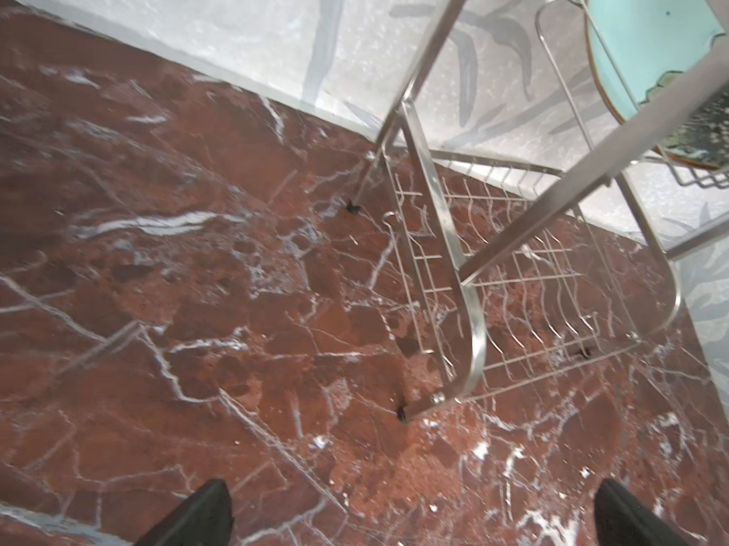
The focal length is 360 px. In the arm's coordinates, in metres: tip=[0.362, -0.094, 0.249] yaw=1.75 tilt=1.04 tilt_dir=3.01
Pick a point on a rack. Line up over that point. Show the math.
Rack: pixel (465, 289)
Where the gripper would land: (272, 507)
Gap right in the image ~ 0.086 m
Gap up in the image ~ 0.127 m
Image right, in the arm's axes = (cos(yaw), sin(yaw)) = (cos(1.75), sin(1.75)) = (-0.178, 0.984)
Image up, in the arm's axes = (-sin(yaw), cos(yaw)) = (-0.984, -0.178)
Move = gap right * image right + gap up * image up = 0.086 * (-0.178, 0.984) + 0.127 * (-0.984, -0.178) = (-0.140, 0.062) m
Target = tip + move = (0.362, -0.094) + (-0.140, 0.062) = (0.222, -0.032) m
Distance to move = sqrt((-0.140)**2 + 0.062**2) = 0.153 m
Lined up before the move (within 0.02 m)? 0.153 >= 0.02, so no
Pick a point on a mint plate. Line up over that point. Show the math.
Mint plate: pixel (683, 34)
Where the gripper would land: (272, 507)
Gap right in the image ~ 0.131 m
Gap up in the image ~ 0.210 m
Image right, in the arm's axes = (cos(yaw), sin(yaw)) = (cos(1.75), sin(1.75)) = (-0.178, 0.984)
Image up, in the arm's axes = (-sin(yaw), cos(yaw)) = (-0.984, -0.178)
Move = gap right * image right + gap up * image up = 0.131 * (-0.178, 0.984) + 0.210 * (-0.984, -0.178) = (-0.230, 0.092) m
Target = tip + move = (0.362, -0.094) + (-0.230, 0.092) = (0.132, -0.002) m
Distance to move = sqrt((-0.230)**2 + 0.092**2) = 0.248 m
Lined up before the move (within 0.02 m)? 0.248 >= 0.02, so no
